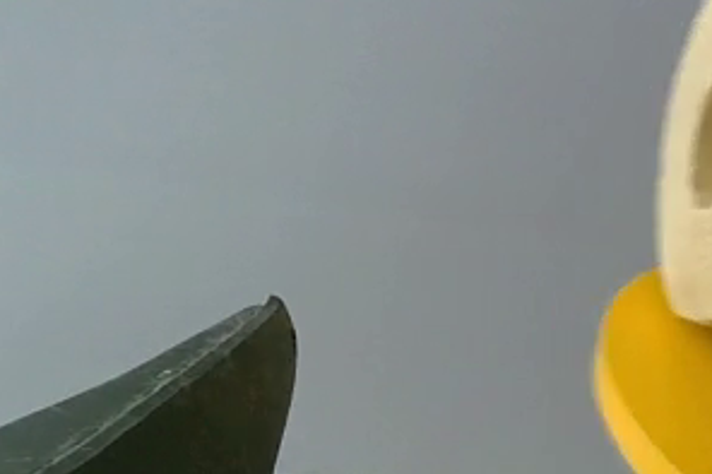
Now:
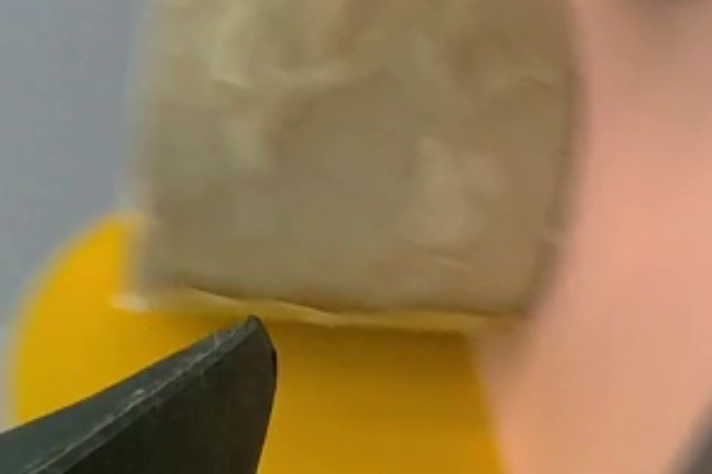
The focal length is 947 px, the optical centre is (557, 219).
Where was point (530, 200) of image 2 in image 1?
out of view
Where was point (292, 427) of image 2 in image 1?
out of view
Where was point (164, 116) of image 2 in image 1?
out of view
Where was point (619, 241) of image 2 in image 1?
out of view
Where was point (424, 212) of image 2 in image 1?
out of view
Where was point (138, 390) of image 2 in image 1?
on the gripper
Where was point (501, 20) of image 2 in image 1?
out of view
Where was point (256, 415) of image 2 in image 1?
on the gripper
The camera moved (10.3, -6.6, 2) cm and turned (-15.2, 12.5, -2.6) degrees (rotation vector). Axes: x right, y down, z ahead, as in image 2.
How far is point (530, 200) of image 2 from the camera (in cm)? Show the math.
Same point in image 1: out of view, so can't triangulate
Depth ≈ 25.5 cm
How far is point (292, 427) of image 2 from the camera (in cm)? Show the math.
Same point in image 1: out of view, so can't triangulate
Depth ≈ 25.9 cm
